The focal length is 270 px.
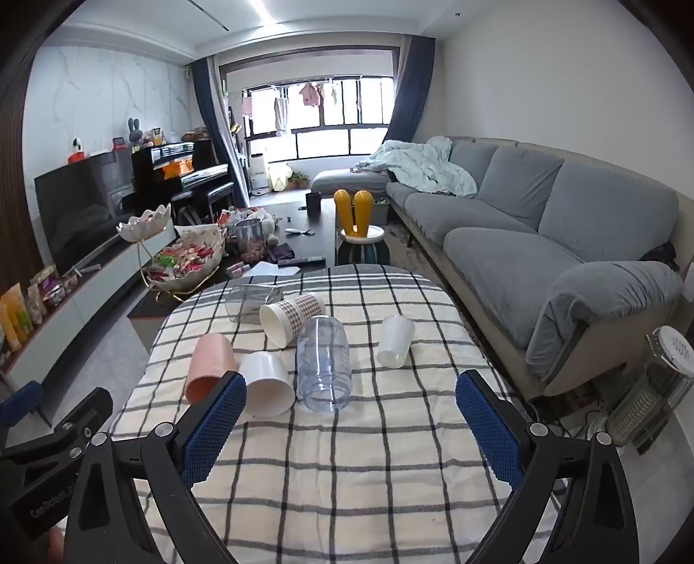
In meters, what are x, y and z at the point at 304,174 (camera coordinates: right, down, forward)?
(-0.818, -2.212, 4.351)

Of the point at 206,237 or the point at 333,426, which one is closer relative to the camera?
the point at 333,426

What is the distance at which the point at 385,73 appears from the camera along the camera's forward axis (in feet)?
9.98

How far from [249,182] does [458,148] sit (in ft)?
11.51

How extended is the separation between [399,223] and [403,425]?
7.526 feet

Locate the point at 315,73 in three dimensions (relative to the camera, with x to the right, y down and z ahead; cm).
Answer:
(-52.9, -338.7, 294.0)

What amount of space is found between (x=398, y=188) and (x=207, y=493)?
2.15 metres

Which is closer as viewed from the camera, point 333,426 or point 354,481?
point 354,481

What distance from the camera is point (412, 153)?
229.8 centimetres

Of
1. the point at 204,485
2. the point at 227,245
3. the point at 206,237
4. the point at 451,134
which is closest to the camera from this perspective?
the point at 204,485

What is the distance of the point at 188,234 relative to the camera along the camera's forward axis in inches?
32.41

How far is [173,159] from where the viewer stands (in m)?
2.03

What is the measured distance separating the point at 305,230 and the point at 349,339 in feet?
2.79

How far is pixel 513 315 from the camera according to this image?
0.66m

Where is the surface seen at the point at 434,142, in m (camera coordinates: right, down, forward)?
(0.881, -1.638, 2.376)

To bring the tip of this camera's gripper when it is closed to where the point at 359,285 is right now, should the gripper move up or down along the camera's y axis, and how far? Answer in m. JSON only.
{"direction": "up", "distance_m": 0.064}

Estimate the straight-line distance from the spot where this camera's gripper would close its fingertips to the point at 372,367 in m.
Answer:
0.26

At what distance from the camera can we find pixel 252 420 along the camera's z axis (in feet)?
0.98

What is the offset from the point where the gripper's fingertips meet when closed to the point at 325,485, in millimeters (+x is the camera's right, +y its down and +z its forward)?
(-28, 160, 101)

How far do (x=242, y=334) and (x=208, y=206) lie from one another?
248.7 cm

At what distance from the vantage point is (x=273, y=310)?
1.258 ft

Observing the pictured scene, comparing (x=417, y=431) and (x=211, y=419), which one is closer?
(x=211, y=419)

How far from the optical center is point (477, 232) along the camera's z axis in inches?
41.20

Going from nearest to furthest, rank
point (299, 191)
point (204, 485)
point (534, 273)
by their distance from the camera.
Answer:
point (204, 485), point (534, 273), point (299, 191)

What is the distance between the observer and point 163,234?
1862 millimetres

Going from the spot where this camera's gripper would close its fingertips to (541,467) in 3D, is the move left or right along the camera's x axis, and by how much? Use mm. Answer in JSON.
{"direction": "right", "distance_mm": 49}

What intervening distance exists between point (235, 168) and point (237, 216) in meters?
2.39
